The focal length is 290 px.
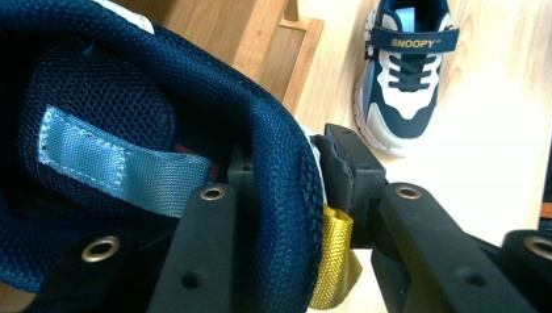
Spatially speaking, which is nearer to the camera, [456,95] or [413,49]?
[413,49]

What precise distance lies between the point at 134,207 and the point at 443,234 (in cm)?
9.4

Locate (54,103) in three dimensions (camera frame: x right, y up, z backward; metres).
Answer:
(-0.075, 0.018, -0.096)

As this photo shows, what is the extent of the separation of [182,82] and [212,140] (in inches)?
1.10

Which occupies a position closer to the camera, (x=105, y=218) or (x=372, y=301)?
(x=105, y=218)

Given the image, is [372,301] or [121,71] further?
[372,301]

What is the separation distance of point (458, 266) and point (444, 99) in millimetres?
375

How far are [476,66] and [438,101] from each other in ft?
0.234

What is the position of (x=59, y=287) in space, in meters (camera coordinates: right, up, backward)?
(-0.040, -0.024, -0.052)

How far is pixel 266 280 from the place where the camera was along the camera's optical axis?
7.0 cm

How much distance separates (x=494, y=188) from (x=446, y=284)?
36.8 cm

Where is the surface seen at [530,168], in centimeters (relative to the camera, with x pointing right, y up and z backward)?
(30.3, -1.5, -33.7)

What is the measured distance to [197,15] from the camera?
214 millimetres

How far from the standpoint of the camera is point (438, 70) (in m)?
0.316

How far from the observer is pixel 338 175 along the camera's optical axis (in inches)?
3.59

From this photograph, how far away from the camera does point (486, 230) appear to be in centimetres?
32.8

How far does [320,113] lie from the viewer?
382 mm

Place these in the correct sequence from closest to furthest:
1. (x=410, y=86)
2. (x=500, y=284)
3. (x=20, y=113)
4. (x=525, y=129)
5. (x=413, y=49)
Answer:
(x=500, y=284)
(x=20, y=113)
(x=413, y=49)
(x=410, y=86)
(x=525, y=129)

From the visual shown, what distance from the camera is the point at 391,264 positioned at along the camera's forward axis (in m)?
0.074

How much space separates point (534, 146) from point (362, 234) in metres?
0.384

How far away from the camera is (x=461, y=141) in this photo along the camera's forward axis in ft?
1.157

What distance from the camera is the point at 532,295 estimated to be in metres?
0.056

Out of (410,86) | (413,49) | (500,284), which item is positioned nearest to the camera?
(500,284)
